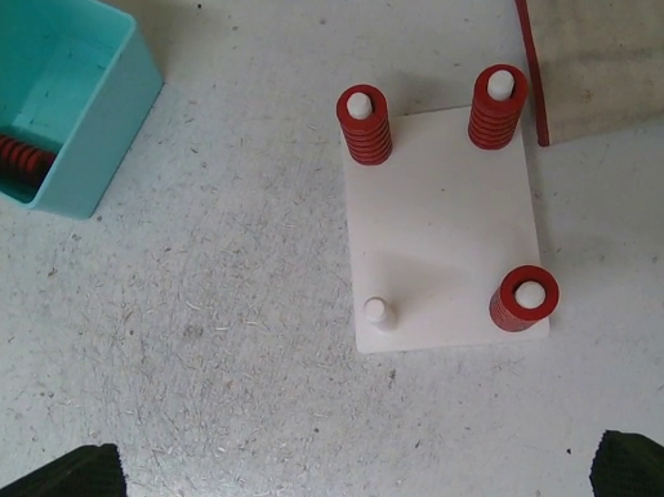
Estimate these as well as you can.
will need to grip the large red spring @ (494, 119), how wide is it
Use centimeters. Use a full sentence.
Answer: The span of the large red spring @ (494, 119) from edge to edge is 3 centimeters.
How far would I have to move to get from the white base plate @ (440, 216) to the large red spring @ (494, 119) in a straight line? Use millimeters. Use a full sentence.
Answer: Measured point to point, the white base plate @ (440, 216) and the large red spring @ (494, 119) are 69 millimeters apart.
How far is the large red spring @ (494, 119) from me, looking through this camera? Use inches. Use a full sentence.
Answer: Measured from the camera, the large red spring @ (494, 119) is 11 inches away.
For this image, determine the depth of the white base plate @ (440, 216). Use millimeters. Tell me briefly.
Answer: The white base plate @ (440, 216) sits 328 millimeters from the camera.
